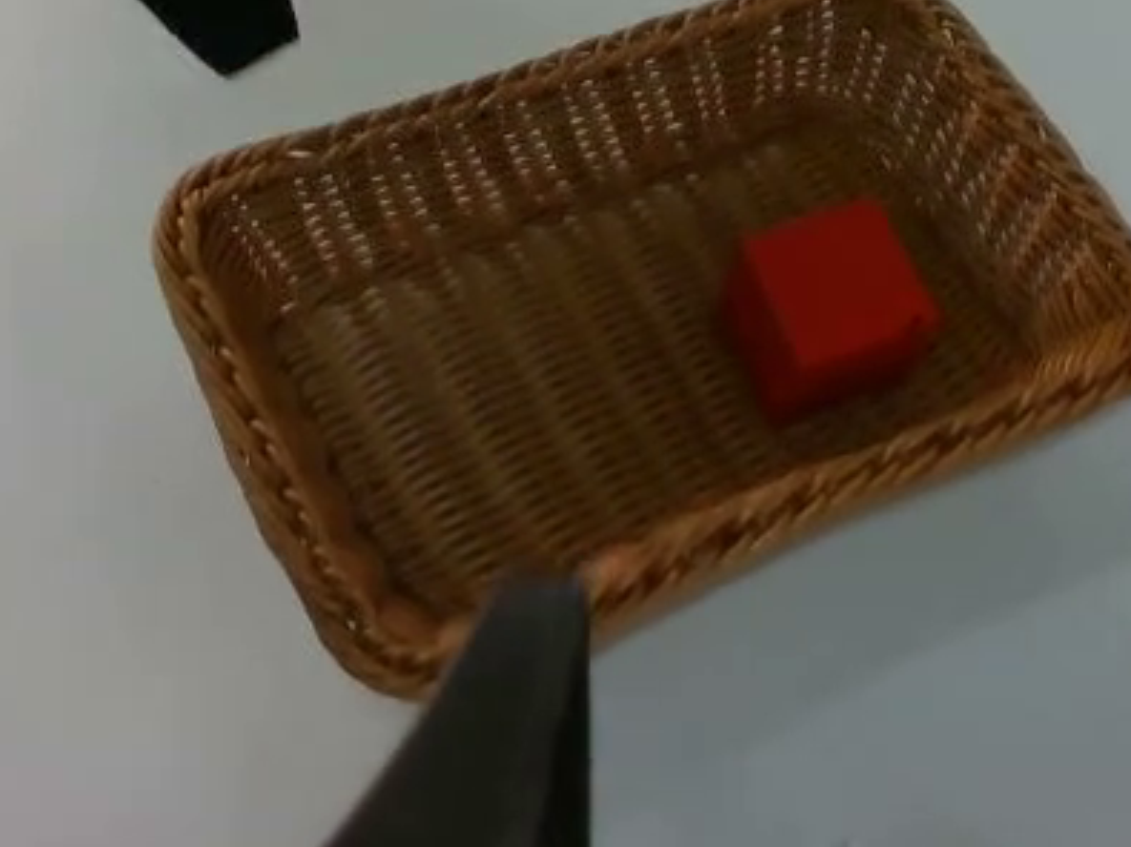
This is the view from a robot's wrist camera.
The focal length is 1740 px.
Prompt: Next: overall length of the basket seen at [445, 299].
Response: Around 30 centimeters

